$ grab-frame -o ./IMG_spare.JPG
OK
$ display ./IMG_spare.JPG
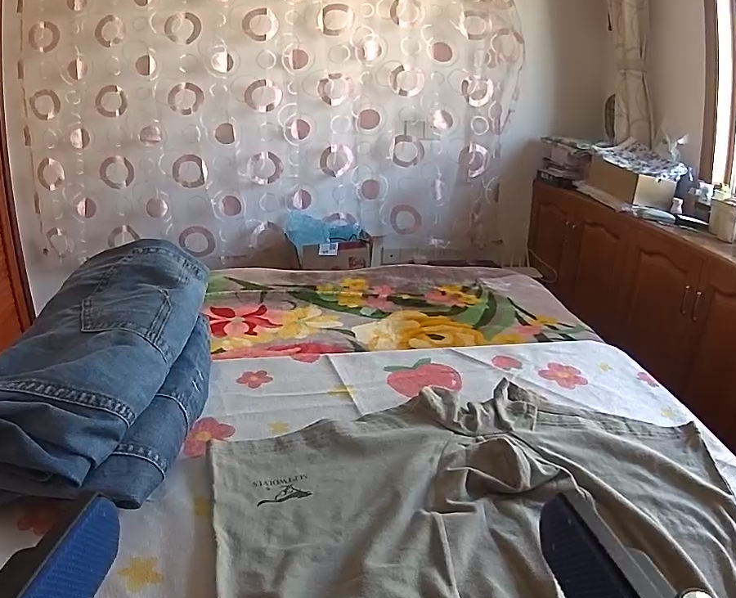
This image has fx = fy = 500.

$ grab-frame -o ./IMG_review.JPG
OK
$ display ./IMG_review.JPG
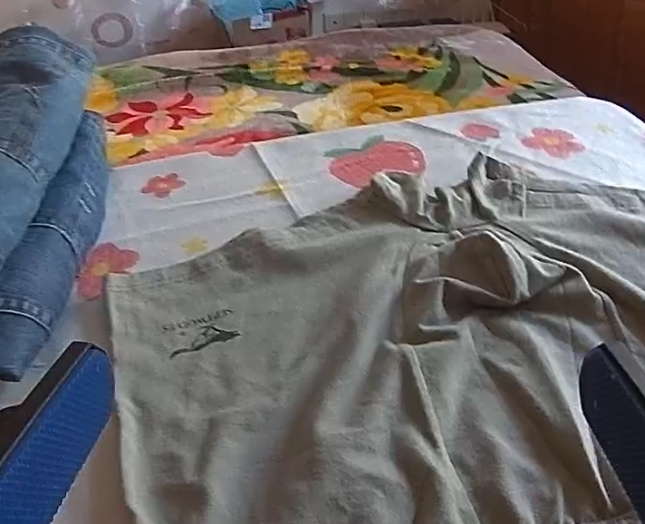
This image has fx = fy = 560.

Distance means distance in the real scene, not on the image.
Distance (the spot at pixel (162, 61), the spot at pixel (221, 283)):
1.23 meters
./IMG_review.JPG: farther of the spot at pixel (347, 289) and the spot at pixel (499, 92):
the spot at pixel (499, 92)
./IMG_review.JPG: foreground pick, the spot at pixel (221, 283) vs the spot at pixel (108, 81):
the spot at pixel (221, 283)
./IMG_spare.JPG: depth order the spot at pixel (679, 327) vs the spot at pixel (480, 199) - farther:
the spot at pixel (480, 199)
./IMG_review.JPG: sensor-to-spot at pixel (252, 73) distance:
1.29 meters
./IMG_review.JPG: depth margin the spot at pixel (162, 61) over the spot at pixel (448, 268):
1.06 meters
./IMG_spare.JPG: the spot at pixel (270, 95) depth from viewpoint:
2.03 meters
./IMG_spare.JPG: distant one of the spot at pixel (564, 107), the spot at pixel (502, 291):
the spot at pixel (564, 107)
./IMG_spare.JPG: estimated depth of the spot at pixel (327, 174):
2.21 meters
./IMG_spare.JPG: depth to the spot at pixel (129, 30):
1.77 meters
